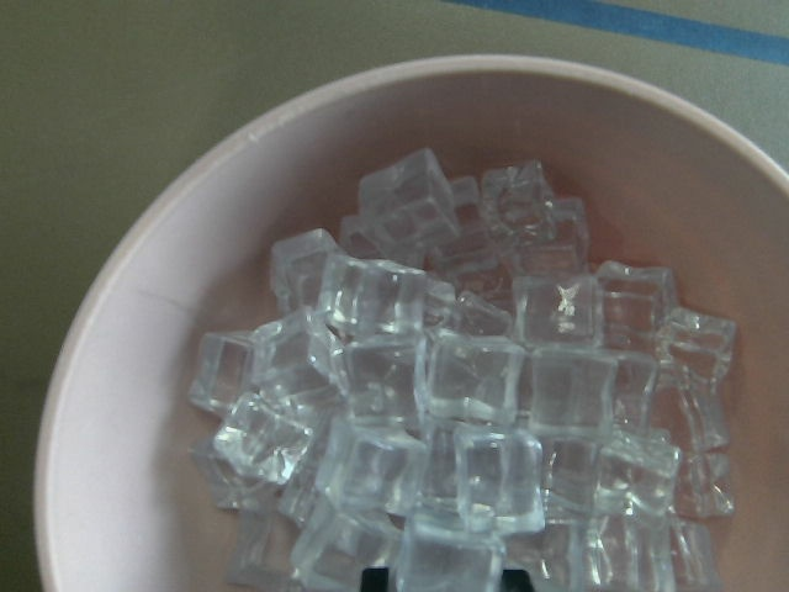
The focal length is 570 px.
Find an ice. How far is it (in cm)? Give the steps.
Location: (499, 461)
Opposite edges: (496, 431), (502, 533)
Span in pixels = √((502 − 496)² + (533 − 431)²) = 102 px
Actual span ≈ 2.7 cm
Depth = focal length × actual span / span in pixels = 570 × 2.7 / 102 = 15.1 cm
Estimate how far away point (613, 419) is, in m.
0.167
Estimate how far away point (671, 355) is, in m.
0.174
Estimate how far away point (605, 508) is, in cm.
16.2
